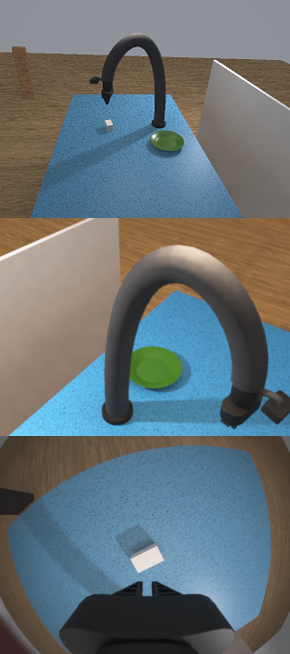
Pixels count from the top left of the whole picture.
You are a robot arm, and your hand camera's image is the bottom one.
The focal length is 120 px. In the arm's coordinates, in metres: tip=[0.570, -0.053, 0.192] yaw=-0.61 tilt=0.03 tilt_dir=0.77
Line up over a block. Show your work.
Block: pixel (147, 558)
Going straight down, the gripper lands at: (146, 557)
Error right in the picture ≈ 0.000 m
Error up in the picture ≈ -0.002 m
Picture right, in the arm's axes = (cos(yaw), sin(yaw)) = (cos(-0.61), sin(-0.61)) = (0.820, -0.573)
Picture up, in the arm's axes = (-sin(yaw), cos(yaw)) = (0.573, 0.820)
Move = error right × picture right + error up × picture up = 0.000 × (0.820, -0.573) + (-0.002) × (0.573, 0.820) = (-0.001, -0.002) m
New position = tip + move = (0.570, -0.053) + (-0.001, -0.002) = (0.569, -0.055) m
Length of the move = √((-0.001)² + (-0.002)²) = 0.002 m
Lined up before the move (within 0.02 m)? 0.002 < 0.02, so yes
